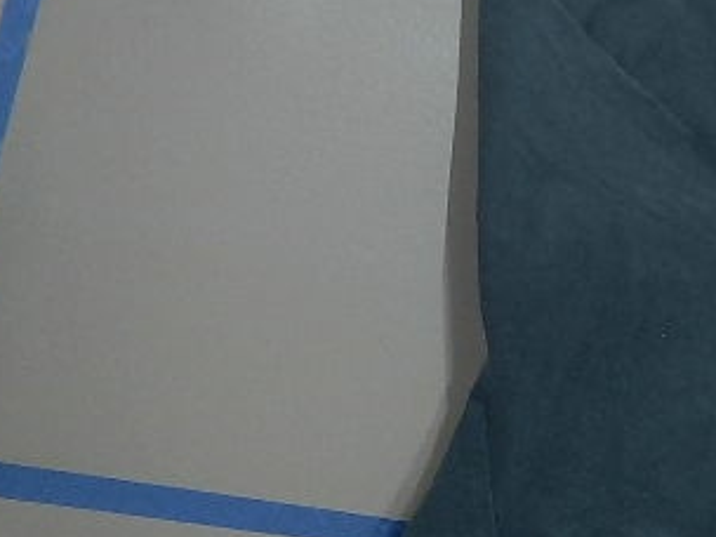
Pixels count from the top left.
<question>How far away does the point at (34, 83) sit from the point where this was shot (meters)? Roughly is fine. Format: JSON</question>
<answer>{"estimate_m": 0.37}</answer>
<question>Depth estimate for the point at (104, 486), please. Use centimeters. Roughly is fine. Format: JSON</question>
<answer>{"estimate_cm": 34}</answer>
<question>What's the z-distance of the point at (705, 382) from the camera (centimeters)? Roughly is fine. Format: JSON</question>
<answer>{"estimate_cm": 41}</answer>
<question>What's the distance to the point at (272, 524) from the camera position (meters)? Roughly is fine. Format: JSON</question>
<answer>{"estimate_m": 0.35}</answer>
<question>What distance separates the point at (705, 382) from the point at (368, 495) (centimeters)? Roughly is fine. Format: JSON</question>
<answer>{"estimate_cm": 14}</answer>
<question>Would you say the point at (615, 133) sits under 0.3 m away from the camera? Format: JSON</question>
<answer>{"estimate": false}</answer>
